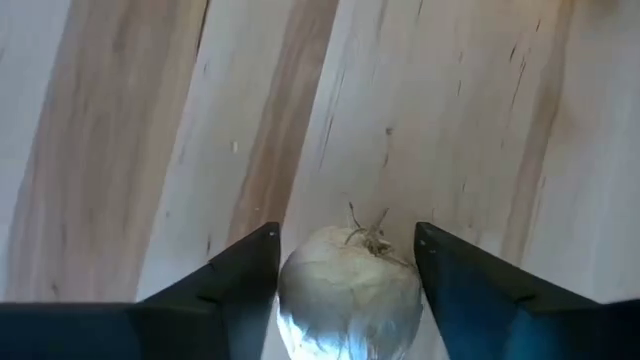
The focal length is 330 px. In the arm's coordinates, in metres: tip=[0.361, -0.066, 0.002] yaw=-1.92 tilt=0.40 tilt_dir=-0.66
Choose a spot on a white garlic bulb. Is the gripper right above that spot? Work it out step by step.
White garlic bulb: pixel (349, 290)
Where the gripper would land: (352, 239)
Error right in the image: about -0.006 m
Error up in the image: about -0.011 m
Image right, in the arm's axes = (cos(yaw), sin(yaw)) = (cos(-1.92), sin(-1.92)) = (-0.342, -0.940)
Image up, in the arm's axes = (-sin(yaw), cos(yaw)) = (0.940, -0.342)
Move = error right * image right + error up * image up = -0.006 * (-0.342, -0.940) + (-0.011) * (0.940, -0.342) = (-0.008, 0.009) m
Goal = tip + move = (0.361, -0.066) + (-0.008, 0.009) = (0.353, -0.057) m
Distance to move = sqrt((-0.008)^2 + 0.009^2) = 0.012 m
Lined up (within 0.02 m)? 0.012 < 0.02, so yes
